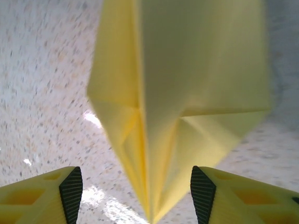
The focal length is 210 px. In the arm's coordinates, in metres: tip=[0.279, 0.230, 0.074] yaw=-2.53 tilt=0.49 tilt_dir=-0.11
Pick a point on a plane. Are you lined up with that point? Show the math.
Plane: pixel (185, 67)
Spot straight below the gripper: (163, 142)
Gap right in the image ≈ 0.013 m
Gap up in the image ≈ 0.050 m
Image right, in the arm's axes = (cos(yaw), sin(yaw)) = (cos(-2.53), sin(-2.53)) = (-0.819, -0.574)
Image up, in the arm's axes = (-sin(yaw), cos(yaw)) = (0.574, -0.819)
Move = gap right × image right + gap up × image up = 0.013 × (-0.819, -0.574) + 0.050 × (0.574, -0.819) = (0.018, -0.048) m
Goal = tip + move = (0.279, 0.230) + (0.018, -0.048) = (0.297, 0.182) m
Length of the move = √(0.018² + (-0.048)²) = 0.051 m
Lined up (within 0.02 m)? 0.051 ≥ 0.02, so no
